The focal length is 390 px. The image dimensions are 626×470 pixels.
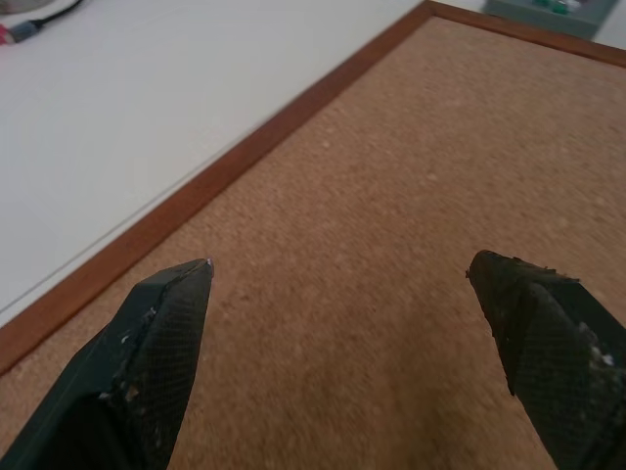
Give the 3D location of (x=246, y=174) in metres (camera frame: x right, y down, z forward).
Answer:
(-0.034, -0.033, 0.196)

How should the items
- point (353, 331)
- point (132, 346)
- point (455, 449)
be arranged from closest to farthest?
point (132, 346) < point (455, 449) < point (353, 331)

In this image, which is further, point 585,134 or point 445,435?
point 585,134

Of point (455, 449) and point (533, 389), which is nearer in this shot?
point (533, 389)

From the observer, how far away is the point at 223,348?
14.2 centimetres

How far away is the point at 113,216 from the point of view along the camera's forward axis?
0.20m

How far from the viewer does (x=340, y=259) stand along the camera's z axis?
162 millimetres

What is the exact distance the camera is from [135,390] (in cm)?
6.1

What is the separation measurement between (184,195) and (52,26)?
0.28m

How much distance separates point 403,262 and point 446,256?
1.9 centimetres

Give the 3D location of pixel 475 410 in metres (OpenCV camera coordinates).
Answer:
(0.053, 0.056, 0.125)

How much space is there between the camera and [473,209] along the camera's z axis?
17.5 cm

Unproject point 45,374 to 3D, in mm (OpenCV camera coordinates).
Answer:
(-98, 49, 139)

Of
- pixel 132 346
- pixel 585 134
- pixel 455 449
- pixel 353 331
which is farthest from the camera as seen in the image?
pixel 585 134

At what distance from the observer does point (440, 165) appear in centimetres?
19.3

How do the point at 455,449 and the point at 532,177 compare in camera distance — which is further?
the point at 532,177

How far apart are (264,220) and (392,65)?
0.15 meters

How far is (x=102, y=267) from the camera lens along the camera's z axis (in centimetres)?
16.4

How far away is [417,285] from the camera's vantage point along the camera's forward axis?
153 mm

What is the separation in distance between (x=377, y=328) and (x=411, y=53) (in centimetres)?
20.1

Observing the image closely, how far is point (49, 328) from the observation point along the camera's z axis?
0.15 metres

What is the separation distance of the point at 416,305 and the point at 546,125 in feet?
0.45

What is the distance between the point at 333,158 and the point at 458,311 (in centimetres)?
9.9
